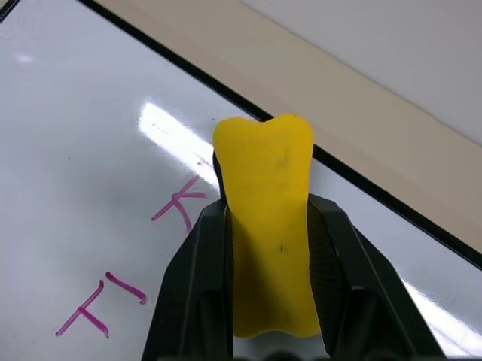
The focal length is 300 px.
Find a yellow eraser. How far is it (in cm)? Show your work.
Pixel: (267, 226)
Opposite edges: (262, 123), (270, 330)
Apparent size = √((270 − 262)² + (330 − 123)²) = 207 px
True size ≈ 6.5 cm
Depth = focal length × true size / apparent size = 300 × 6.5 / 207 = 9.4 cm
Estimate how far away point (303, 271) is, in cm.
9.0
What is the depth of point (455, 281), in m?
0.111
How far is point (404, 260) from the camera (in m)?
0.114
